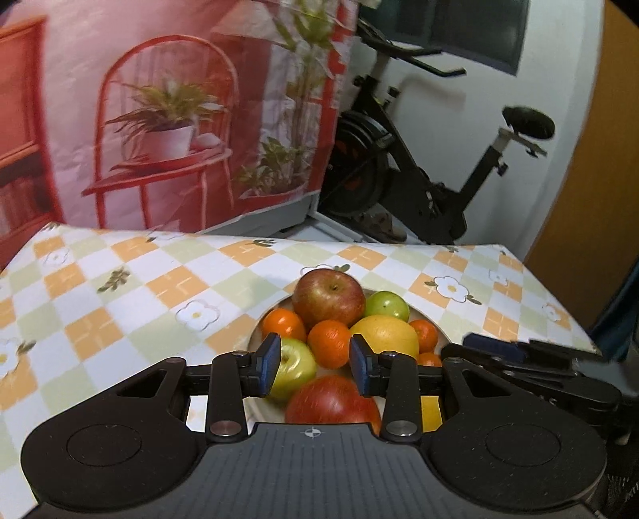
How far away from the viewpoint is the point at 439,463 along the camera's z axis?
46 mm

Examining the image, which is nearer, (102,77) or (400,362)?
(400,362)

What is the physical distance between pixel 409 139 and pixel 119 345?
1468 millimetres

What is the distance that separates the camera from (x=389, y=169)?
3.965 ft

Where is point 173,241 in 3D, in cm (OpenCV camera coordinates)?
(-19.3, -3.9, 38.1)

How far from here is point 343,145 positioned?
1.246m

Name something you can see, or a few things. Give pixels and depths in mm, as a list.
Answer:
- flowered tablecloth (119, 300): 278 mm
- exercise bike (419, 179): 1062 mm
- yellow citrus (385, 337): 225 mm
- orange (329, 343): 220 mm
- small green apple (386, 304): 274 mm
- yellow-green apple (291, 369): 205 mm

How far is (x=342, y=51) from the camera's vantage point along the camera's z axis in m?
0.924

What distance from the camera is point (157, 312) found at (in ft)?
0.911

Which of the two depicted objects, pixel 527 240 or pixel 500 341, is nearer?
pixel 500 341

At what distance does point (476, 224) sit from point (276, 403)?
4.602 feet

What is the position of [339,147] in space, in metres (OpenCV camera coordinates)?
(0.117, -0.551, 1.260)

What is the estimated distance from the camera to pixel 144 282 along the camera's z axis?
1.004 feet

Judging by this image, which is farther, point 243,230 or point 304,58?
point 243,230

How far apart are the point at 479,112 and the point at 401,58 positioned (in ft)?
1.373

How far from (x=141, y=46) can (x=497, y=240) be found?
1555 mm

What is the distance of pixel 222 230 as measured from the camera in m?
0.991

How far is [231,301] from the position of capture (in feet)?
1.017
